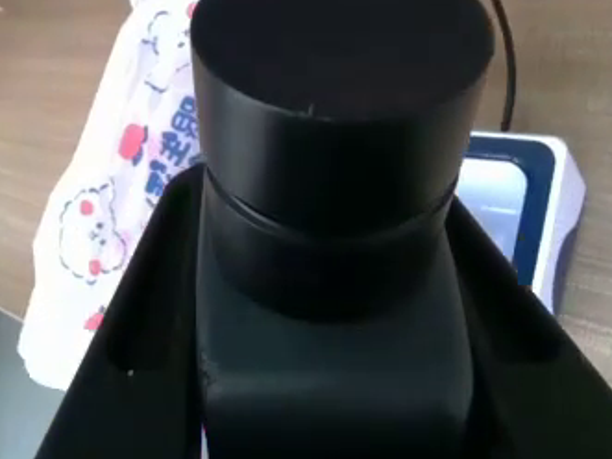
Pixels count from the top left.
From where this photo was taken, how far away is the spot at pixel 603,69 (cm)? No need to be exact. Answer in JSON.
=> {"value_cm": 37}
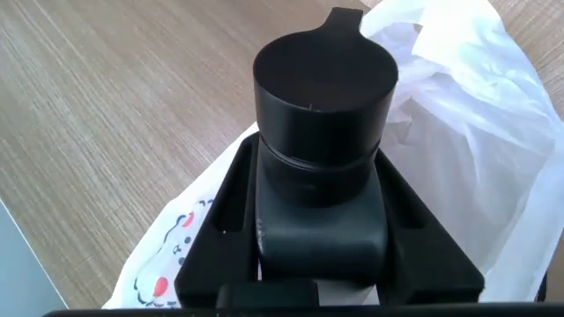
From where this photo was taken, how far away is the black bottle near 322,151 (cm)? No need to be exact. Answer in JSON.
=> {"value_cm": 6}
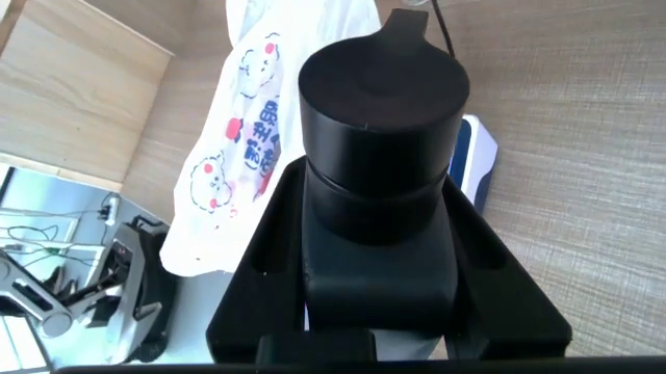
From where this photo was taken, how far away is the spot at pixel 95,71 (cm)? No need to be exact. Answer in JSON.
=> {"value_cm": 67}
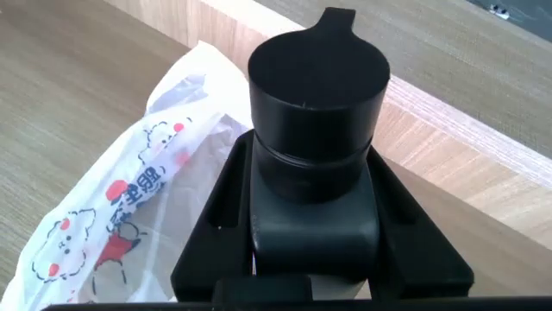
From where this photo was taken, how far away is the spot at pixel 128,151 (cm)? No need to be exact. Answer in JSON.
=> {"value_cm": 34}
